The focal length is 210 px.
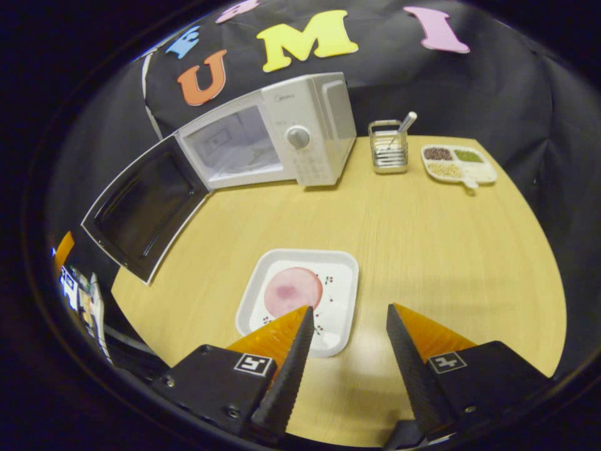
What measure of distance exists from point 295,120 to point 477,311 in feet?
1.335

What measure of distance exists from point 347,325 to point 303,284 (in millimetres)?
82

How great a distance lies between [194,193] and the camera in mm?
501

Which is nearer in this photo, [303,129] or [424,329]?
[424,329]

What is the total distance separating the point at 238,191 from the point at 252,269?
0.288m

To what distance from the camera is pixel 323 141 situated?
30.9 centimetres

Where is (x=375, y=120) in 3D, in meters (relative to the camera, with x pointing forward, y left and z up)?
(0.580, -0.245, 0.429)

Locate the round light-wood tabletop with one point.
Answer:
(440,250)

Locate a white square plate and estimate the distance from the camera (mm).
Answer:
[342, 288], 224 mm

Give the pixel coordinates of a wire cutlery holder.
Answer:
(389, 147)

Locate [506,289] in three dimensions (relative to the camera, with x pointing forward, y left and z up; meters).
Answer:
(0.132, -0.248, -0.092)

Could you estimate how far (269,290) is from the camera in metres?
0.250

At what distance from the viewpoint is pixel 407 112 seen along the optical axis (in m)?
0.504

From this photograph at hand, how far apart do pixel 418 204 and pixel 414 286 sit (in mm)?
165

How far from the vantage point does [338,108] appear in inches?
13.62

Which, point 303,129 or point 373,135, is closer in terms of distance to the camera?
point 303,129

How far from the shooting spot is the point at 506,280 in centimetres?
14.0

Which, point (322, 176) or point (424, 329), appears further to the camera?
point (322, 176)

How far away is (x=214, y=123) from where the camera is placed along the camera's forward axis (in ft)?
1.212

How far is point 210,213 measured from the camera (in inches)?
18.75
